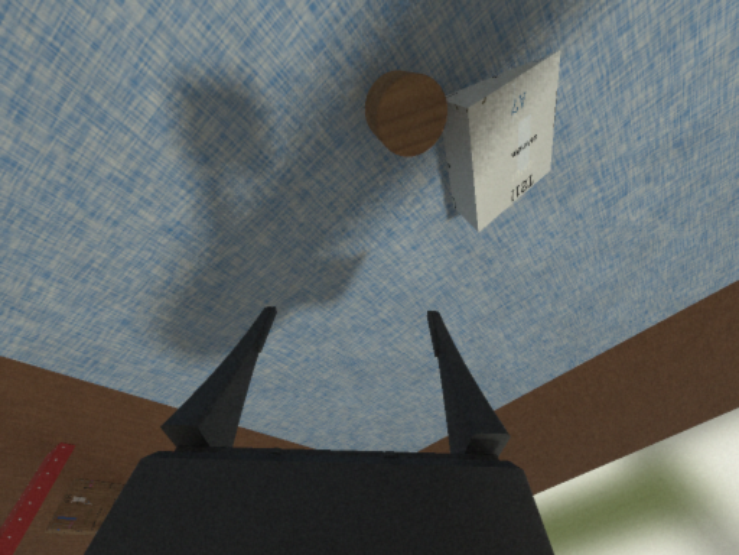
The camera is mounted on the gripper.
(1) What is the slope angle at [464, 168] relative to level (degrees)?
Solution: Approx. 90°.
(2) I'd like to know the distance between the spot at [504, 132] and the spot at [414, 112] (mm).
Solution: Approx. 69 millimetres.
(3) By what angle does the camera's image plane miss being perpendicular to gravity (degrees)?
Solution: Approx. 39°.
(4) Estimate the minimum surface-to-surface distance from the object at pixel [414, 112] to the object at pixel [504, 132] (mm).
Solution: Approx. 9 millimetres.
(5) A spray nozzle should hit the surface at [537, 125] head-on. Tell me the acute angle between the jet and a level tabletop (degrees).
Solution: Approx. 62°.
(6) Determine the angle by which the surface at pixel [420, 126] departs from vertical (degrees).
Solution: Approx. 90°.
